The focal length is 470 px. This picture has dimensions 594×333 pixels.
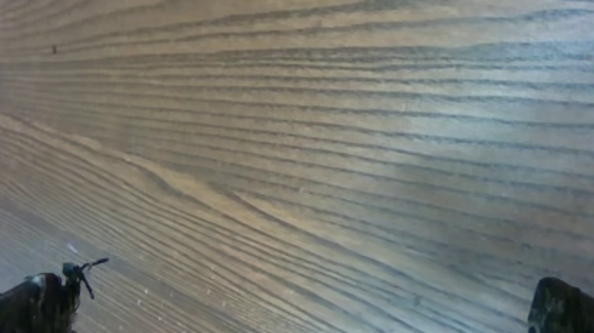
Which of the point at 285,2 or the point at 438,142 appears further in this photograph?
the point at 285,2

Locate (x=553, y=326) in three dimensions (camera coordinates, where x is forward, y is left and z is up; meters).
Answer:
(0.089, -0.049, -0.030)

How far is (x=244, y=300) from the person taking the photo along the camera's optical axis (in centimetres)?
27.5

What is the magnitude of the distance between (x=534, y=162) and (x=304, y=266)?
12.6cm

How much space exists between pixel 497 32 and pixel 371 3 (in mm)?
62

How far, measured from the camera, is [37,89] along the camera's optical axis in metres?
0.36

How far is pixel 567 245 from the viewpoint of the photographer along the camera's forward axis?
0.19 m

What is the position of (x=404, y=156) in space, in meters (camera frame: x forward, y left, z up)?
(0.222, -0.052, 0.005)

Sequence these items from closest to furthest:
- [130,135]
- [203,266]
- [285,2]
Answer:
1. [285,2]
2. [203,266]
3. [130,135]

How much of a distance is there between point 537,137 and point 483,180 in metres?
0.03

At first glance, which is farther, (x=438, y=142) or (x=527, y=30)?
(x=438, y=142)

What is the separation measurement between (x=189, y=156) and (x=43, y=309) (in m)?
0.21

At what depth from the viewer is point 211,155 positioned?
11.08 inches

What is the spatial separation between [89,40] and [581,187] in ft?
1.05

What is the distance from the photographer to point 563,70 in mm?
186

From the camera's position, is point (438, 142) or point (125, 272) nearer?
point (438, 142)

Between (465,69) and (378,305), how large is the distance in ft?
0.40

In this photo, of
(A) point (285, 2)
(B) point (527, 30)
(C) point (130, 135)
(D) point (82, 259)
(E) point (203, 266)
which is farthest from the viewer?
(D) point (82, 259)

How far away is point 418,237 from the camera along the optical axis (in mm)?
222

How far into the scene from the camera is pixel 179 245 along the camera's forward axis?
298mm

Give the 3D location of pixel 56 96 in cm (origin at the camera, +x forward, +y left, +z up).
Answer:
(35.4, 18.4, 5.4)

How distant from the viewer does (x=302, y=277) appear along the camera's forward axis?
255 mm

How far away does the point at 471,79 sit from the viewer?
0.670 feet
